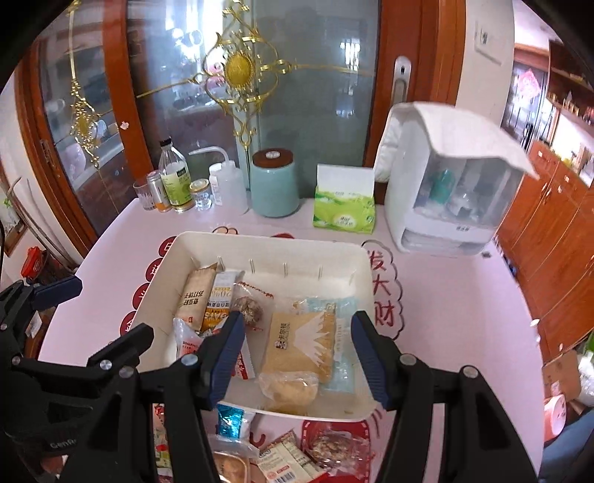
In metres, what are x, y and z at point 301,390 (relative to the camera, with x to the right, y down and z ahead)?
(0.003, 0.137, 0.202)

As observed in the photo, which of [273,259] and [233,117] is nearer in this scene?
[273,259]

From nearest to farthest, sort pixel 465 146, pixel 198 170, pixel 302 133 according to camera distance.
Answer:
pixel 465 146 < pixel 302 133 < pixel 198 170

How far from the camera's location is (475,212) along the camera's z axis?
0.332 metres

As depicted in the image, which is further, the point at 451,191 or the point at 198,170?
the point at 198,170

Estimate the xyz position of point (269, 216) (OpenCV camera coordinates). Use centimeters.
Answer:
(-6.3, -8.8, 50.2)

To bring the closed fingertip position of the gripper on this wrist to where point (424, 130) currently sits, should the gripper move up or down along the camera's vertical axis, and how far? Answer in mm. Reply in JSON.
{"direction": "up", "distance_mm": 222}

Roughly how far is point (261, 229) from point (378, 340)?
1.387ft

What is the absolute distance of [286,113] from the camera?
441 mm

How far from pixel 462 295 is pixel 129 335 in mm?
505

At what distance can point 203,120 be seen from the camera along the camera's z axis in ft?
1.475

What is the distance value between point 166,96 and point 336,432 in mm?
744

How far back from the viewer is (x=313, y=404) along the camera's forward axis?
0.254 m

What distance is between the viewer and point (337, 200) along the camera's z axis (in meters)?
0.447

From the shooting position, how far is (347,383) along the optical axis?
269 mm

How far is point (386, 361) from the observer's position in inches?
2.97

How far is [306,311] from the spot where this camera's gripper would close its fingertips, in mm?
197

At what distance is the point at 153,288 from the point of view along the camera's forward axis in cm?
28.5

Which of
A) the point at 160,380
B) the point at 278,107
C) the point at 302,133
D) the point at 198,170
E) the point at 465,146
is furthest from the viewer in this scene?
the point at 198,170

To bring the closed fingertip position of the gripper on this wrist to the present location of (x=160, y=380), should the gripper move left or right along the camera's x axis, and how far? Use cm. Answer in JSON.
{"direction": "left", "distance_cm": 5.2}

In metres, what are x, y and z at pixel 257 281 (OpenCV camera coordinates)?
(-0.070, 0.045, 0.391)

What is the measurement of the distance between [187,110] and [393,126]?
47.3 centimetres

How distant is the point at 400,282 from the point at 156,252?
0.515 meters

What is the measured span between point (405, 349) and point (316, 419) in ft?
0.649

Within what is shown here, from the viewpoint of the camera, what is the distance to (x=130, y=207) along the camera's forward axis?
566 mm

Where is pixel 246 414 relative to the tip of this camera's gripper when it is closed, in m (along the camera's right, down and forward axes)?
(-0.061, 0.149, 0.085)

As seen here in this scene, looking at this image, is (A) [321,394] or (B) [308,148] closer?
(A) [321,394]
